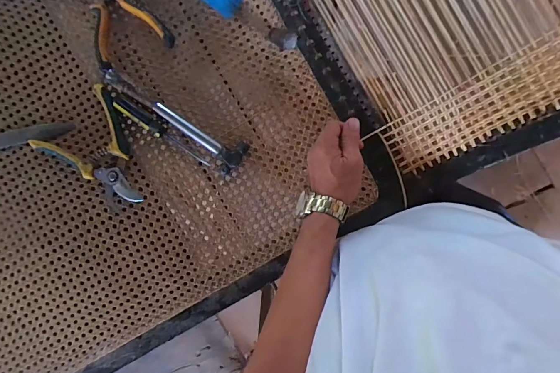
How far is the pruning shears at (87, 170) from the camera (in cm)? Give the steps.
Edge pixels: (29, 140), (143, 200)
True size across the view: about 19.9 cm
Apparent size = sqrt((143 - 29)^2 + (200 - 140)^2) = 129 px
Focal length: about 320 px
Distance from the camera = focal length * true size / apparent size = 320 * 19.9 / 129 = 49.4 cm
